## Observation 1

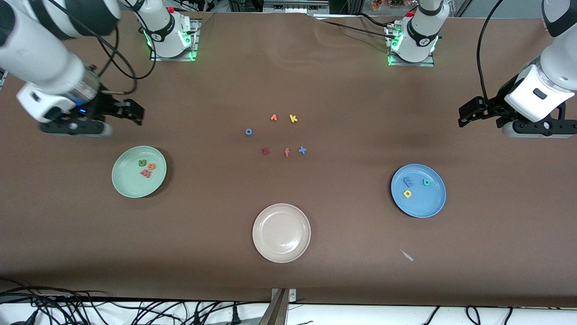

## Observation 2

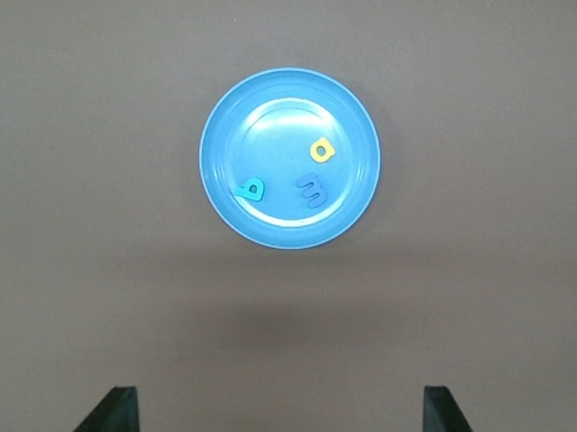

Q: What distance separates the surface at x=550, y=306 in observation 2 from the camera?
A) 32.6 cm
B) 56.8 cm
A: B
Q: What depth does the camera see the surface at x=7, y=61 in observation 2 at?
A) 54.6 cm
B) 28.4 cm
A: A
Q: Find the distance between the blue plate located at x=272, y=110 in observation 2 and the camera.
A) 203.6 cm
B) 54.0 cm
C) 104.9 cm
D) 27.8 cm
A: B
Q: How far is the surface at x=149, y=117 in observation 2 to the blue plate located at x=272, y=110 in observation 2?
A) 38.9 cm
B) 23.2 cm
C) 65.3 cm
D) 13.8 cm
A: D
